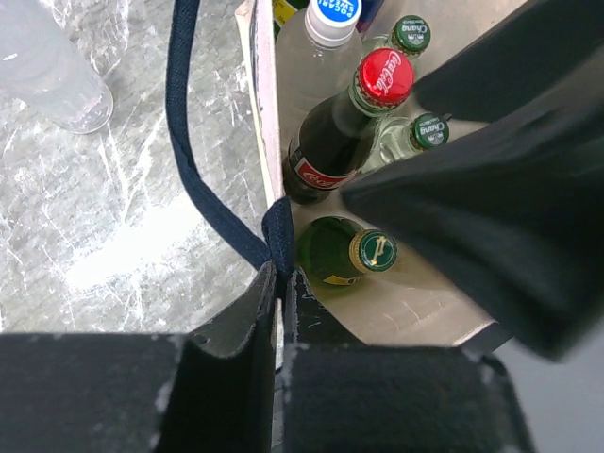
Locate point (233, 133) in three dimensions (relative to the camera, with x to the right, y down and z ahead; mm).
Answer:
(-73, -104, 404)

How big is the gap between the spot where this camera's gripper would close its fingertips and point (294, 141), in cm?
15.6

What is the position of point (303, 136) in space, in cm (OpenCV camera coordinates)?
(0.2, -6.5, 26.1)

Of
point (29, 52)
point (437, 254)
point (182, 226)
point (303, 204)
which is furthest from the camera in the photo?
point (182, 226)

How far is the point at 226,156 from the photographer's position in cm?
40.1

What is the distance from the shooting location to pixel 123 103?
0.389 metres

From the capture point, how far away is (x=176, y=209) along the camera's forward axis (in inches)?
15.35

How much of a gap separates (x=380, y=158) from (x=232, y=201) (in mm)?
174

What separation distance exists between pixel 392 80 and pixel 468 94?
40mm

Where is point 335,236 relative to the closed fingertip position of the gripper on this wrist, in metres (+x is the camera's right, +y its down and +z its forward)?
(0.033, -0.012, 0.139)

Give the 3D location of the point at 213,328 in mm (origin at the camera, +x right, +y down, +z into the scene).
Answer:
(-20, 22, 83)

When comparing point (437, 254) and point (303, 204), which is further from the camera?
point (303, 204)

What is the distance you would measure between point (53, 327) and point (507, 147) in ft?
1.393

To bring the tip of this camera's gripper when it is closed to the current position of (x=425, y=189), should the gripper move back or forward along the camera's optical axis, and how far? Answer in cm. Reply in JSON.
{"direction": "back", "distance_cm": 5.4}

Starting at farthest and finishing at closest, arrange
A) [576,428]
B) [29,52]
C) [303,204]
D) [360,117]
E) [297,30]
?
1. [576,428]
2. [303,204]
3. [29,52]
4. [297,30]
5. [360,117]

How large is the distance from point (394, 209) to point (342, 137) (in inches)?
4.89

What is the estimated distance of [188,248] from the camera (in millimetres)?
389

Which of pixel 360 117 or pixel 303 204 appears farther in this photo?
pixel 303 204

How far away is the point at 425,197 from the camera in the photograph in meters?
0.098

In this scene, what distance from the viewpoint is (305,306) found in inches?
3.90

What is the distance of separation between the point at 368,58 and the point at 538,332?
0.440ft

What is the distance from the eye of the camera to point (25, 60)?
0.253 metres

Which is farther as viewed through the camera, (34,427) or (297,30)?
(297,30)

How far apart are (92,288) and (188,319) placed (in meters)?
0.101

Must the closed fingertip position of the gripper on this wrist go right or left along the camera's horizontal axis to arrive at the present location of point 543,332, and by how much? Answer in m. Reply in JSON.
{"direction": "right", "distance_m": 0.066}

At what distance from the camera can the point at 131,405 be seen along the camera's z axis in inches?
1.19

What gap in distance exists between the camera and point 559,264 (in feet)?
0.277
